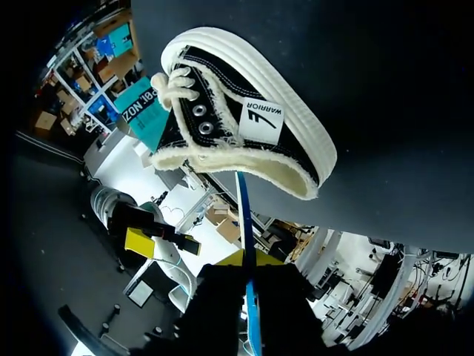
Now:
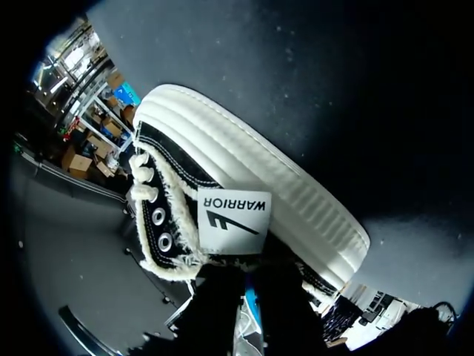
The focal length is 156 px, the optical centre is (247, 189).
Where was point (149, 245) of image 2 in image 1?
[189, 130]
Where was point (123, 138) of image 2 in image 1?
[90, 93]
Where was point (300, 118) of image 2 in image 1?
[315, 74]
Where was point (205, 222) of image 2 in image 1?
[245, 116]
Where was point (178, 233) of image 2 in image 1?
[220, 123]
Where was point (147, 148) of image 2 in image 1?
[194, 65]
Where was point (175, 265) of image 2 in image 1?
[216, 144]
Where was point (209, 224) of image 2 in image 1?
[248, 117]
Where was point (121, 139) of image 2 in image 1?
[89, 95]
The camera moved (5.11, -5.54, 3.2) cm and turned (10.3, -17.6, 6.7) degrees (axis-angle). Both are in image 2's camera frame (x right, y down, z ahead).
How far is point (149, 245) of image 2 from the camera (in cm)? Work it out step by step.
In image 1: (189, 130)
Lens distortion: too large to triangulate
Depth: about 8.1 cm
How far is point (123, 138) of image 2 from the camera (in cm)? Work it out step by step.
In image 1: (90, 93)
Lens distortion: too large to triangulate
Depth: about 196.9 cm
